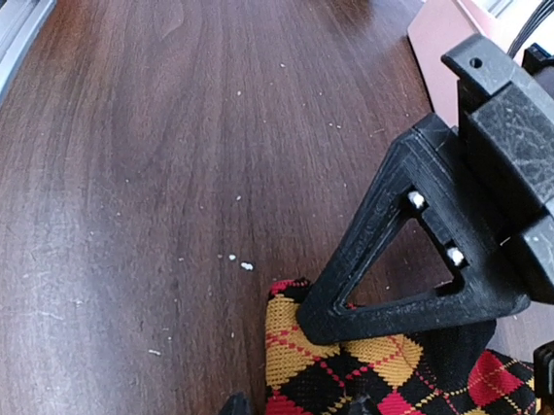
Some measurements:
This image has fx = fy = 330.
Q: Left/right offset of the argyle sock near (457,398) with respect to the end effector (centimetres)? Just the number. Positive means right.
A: +8.3
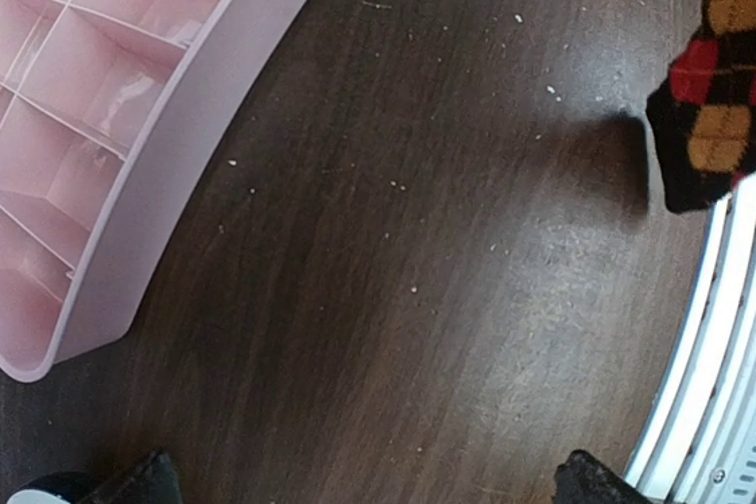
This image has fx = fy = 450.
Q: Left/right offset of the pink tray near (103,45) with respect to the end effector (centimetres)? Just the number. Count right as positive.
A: -17.1
